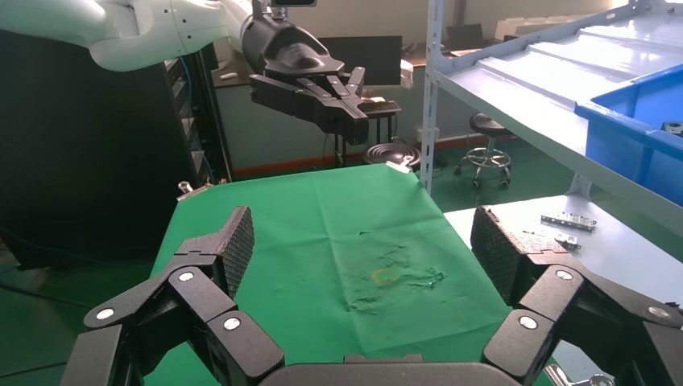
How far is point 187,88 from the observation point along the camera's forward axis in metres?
2.10

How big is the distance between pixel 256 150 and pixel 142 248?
1.02 metres

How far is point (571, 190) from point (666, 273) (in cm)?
33.0

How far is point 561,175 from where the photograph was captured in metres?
2.68

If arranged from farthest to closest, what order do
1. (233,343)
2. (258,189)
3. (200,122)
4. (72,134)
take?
(200,122), (72,134), (258,189), (233,343)

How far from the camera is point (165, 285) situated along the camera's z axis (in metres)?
0.10

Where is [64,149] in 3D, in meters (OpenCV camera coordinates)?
(-1.340, -0.229, 1.666)

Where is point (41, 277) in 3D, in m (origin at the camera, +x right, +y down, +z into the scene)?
(-1.718, 0.456, 1.976)

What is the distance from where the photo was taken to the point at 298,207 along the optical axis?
829mm

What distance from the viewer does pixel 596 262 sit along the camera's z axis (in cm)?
76.3

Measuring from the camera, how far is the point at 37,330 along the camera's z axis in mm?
1683

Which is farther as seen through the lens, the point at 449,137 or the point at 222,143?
the point at 449,137

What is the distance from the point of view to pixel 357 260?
0.67 metres

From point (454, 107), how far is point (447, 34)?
0.57m

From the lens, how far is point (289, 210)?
82.2 cm

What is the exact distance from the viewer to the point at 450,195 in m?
2.50

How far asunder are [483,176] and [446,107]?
26.27 inches

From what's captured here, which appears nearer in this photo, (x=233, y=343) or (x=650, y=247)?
(x=233, y=343)

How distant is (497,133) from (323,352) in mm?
2201

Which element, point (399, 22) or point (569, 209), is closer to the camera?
point (569, 209)

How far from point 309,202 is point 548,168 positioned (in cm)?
259.6

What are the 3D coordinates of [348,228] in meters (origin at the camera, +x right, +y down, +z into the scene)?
(0.010, 0.068, 0.752)

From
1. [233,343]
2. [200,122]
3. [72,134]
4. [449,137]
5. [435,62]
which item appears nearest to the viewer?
[233,343]
